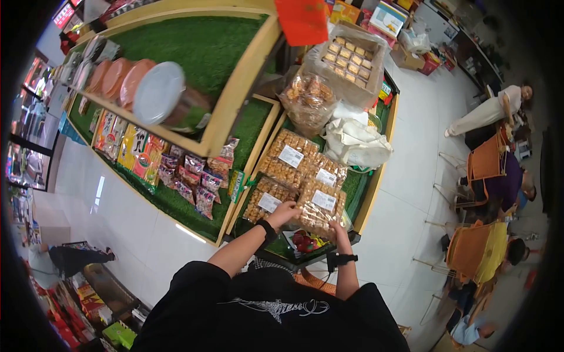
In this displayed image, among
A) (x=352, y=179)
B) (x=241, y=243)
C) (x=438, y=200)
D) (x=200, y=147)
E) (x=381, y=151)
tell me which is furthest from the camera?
(x=438, y=200)

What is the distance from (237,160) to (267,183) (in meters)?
0.152

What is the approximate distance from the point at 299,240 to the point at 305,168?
0.968ft

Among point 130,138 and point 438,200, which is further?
point 438,200

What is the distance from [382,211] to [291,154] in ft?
3.663

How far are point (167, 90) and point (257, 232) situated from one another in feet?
1.193

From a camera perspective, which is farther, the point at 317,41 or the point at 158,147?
the point at 158,147

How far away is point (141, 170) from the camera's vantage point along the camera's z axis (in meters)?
0.685

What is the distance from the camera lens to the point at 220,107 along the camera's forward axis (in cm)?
27.6

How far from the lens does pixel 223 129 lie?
0.314 m

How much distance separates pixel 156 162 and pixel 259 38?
0.707m

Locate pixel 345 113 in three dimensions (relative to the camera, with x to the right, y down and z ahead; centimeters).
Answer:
(28.8, -26.2, 73.7)

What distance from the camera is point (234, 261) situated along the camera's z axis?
1.040 feet

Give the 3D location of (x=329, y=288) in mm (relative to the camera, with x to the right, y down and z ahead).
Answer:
(217, 515, 655)

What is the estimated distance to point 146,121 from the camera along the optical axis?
0.594ft

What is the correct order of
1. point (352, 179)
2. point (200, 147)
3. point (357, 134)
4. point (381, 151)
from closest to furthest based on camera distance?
point (200, 147) → point (381, 151) → point (357, 134) → point (352, 179)

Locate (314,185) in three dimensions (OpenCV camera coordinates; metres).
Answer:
(0.127, 0.050, 0.652)

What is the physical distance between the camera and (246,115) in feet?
2.240

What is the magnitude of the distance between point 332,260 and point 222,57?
0.638 m

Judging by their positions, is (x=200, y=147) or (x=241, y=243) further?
(x=241, y=243)

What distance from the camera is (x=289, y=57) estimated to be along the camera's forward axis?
1.461ft

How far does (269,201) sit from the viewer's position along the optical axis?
71.3 centimetres

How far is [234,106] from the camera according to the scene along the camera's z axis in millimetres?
312
